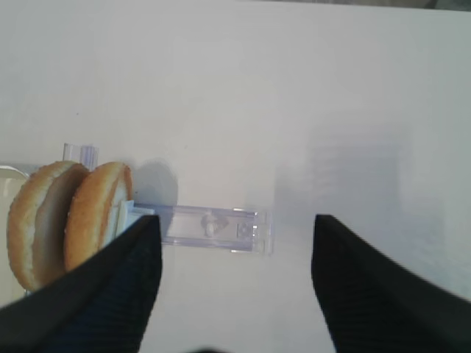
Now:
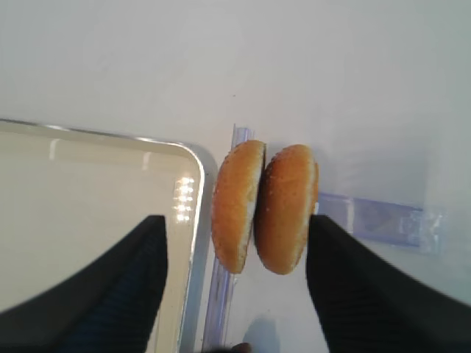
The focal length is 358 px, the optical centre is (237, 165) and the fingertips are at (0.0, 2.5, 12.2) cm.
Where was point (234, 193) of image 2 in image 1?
[13, 219]
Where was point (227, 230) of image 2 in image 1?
[12, 257]
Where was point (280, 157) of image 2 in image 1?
[88, 176]
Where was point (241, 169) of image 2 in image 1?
[26, 193]
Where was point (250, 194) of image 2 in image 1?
[28, 218]
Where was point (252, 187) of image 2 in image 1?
[31, 210]
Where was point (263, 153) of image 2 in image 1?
[65, 173]
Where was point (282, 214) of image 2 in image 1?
[72, 234]
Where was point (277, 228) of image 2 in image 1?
[69, 248]
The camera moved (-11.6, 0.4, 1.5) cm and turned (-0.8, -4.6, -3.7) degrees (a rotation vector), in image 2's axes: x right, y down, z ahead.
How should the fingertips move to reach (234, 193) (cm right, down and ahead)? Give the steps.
Match in image 1: (13, 219)
Lens distortion: small
Corrected for the turn = (13, 219) rotated by (0.8, 4.6, 3.7) degrees = (49, 199)
Disparity in x = 49 − 234 = -185 px
Pixels from centre = 49 − 237 = -188 px
Depth = (focal length × move right − pixels from centre × move ahead) ÷ disparity = (358 × (-11.6) − (-188) × 1.5) ÷ (-185) = (-4152.8 − (-282)) ÷ (-185) = -3870.8 ÷ (-185) = 20.9 cm
Right of the camera = (x − centre x) × depth ÷ focal length = (234 − 237) × 20.9 ÷ 358 = -0.2 cm
Down from the camera = (y − centre y) × depth ÷ focal length = (193 − 165) × 20.9 ÷ 358 = 1.6 cm
From the fingertips = (right, down, depth) − fingertips = (-0.2, 1.6, 20.9) − (0.0, 2.5, 12.2) = (-0.2, -0.9, 8.7) cm
Would the fingertips close on that exact spot? no
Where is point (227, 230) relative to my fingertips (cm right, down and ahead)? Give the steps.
Match in image 1: (12, 257)
Lens distortion: small
Corrected for the turn = (12, 257) rotated by (0.8, 4.6, 3.7) degrees = (46, 235)
Disparity in x = 46 − 227 = -181 px
Pixels from centre = 46 − 237 = -191 px
Depth = (focal length × move right − pixels from centre × move ahead) ÷ disparity = (358 × (-11.6) − (-191) × 1.5) ÷ (-181) = (-4152.8 − (-286.5)) ÷ (-181) = -3866.3 ÷ (-181) = 21.4 cm
Right of the camera = (x − centre x) × depth ÷ focal length = (227 − 237) × 21.4 ÷ 358 = -0.6 cm
Down from the camera = (y − centre y) × depth ÷ focal length = (230 − 165) × 21.4 ÷ 358 = 3.9 cm
From the fingertips = (right, down, depth) − fingertips = (-0.6, 3.9, 21.4) − (0.0, 2.5, 12.2) = (-0.6, 1.4, 9.2) cm
Would the fingertips close on that exact spot? no
